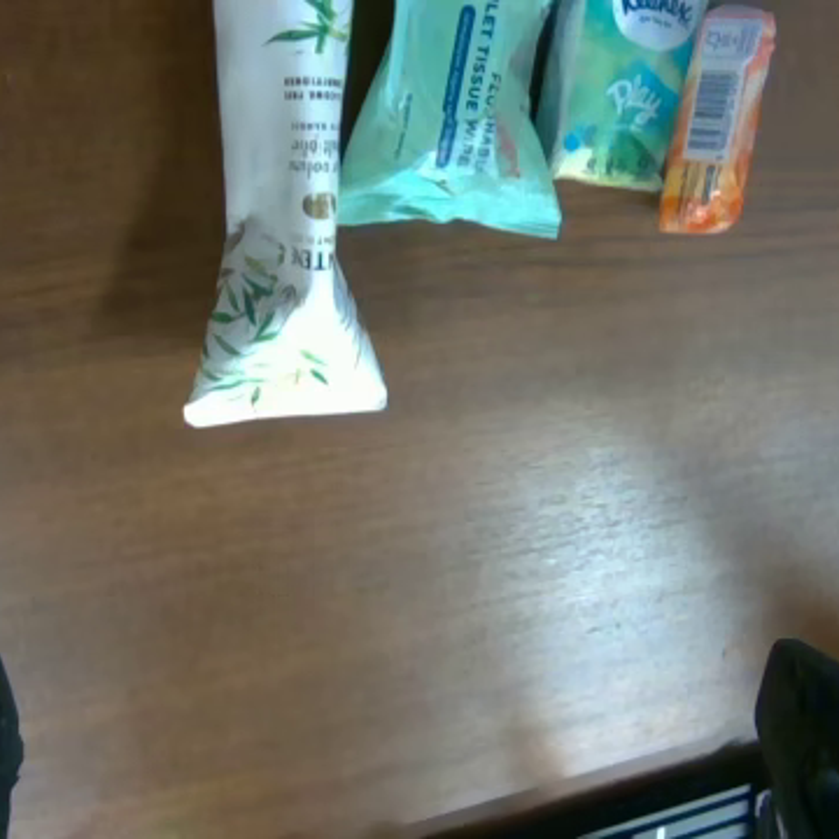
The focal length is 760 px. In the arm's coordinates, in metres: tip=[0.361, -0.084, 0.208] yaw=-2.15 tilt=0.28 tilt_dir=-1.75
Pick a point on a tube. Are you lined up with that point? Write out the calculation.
Tube: at (285, 208)
Going straight down, the gripper lands at: (257, 349)
Gap right in the picture ≈ 0.011 m
Gap up in the picture ≈ 0.045 m
Picture right, in the arm's axes = (cos(yaw), sin(yaw)) = (cos(-2.15), sin(-2.15)) = (-0.547, -0.837)
Picture up, in the arm's axes = (-sin(yaw), cos(yaw)) = (0.837, -0.547)
Move = gap right × picture right + gap up × picture up = 0.011 × (-0.547, -0.837) + 0.045 × (0.837, -0.547) = (0.032, -0.034) m
Goal = tip + move = (0.361, -0.084) + (0.032, -0.034) = (0.393, -0.118) m
Length of the move = √(0.032² + (-0.034)²) = 0.047 m
Lined up (within 0.02 m)? 0.047 ≥ 0.02, so no
